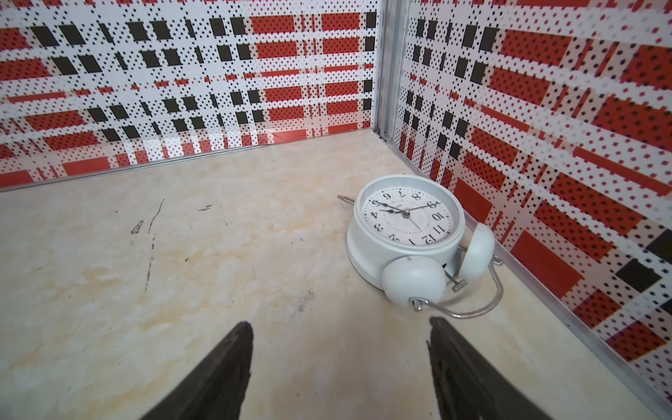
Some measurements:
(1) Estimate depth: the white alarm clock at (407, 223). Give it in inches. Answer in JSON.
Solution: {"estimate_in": 8.9}
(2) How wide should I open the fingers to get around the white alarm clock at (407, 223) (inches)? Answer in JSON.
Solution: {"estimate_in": 5.1}
